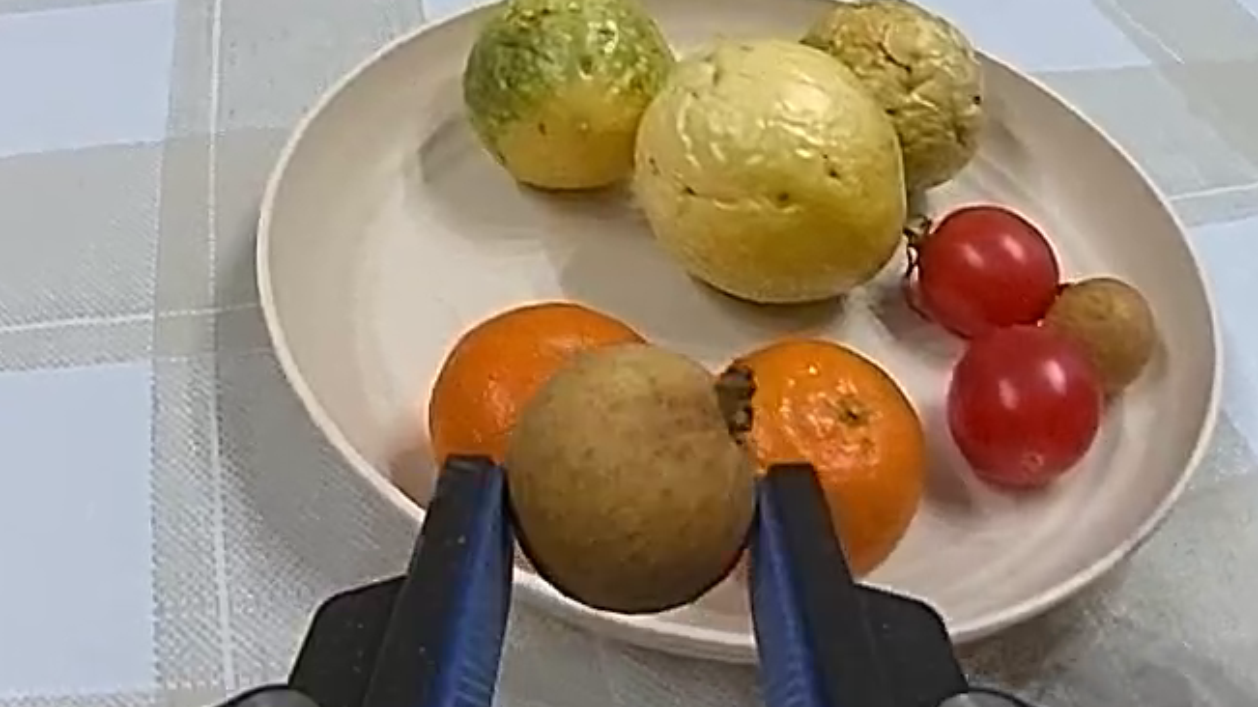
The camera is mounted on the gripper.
The way the beige plate at [352, 252] must go, vertically in the frame, to land at the brown longan is down.
Horizontal move in the image needed to bring the beige plate at [352, 252] to the brown longan: right.
the beige plate at [352, 252] is the destination; in depth from the camera, the brown longan goes farther
